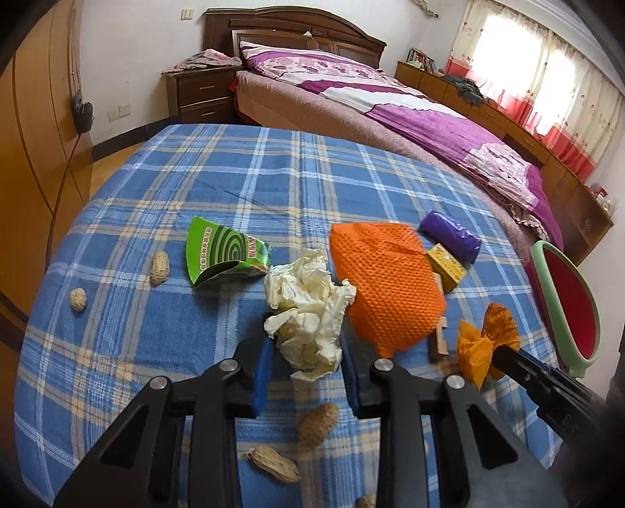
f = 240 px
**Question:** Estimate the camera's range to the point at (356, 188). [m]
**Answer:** about 0.266m

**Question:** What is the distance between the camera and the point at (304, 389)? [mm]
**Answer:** about 126mm

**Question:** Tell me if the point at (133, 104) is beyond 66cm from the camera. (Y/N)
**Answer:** Y

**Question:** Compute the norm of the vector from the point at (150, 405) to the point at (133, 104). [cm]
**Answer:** about 190.3cm

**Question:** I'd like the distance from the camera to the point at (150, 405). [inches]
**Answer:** about 2.0in

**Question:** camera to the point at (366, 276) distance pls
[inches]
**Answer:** about 5.2in

